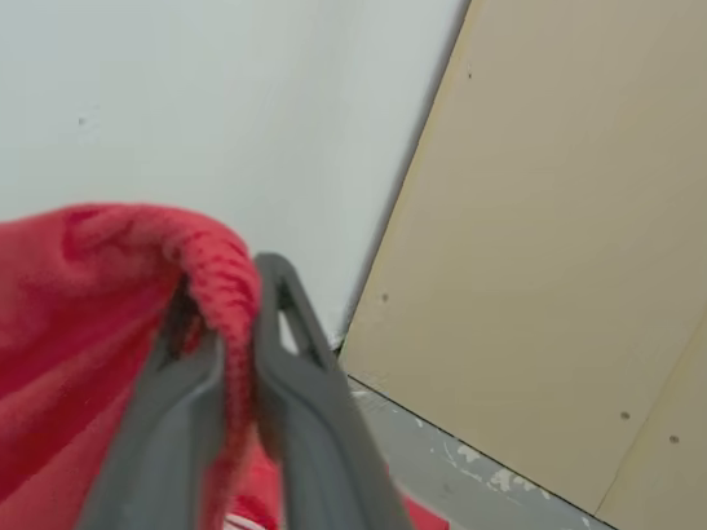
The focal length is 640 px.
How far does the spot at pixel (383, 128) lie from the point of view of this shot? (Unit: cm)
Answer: The camera is 120.3 cm from the spot at pixel (383, 128).
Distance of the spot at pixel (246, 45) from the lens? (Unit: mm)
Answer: 773 mm from the camera.
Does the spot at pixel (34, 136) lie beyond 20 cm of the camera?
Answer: yep
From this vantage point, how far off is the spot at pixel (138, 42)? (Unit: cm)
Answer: It's roughly 62.2 cm from the lens.
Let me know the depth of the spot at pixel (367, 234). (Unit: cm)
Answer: Somewhere near 134.6 cm.
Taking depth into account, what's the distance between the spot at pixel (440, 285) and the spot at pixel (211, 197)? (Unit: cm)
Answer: Best guess: 63.0 cm.
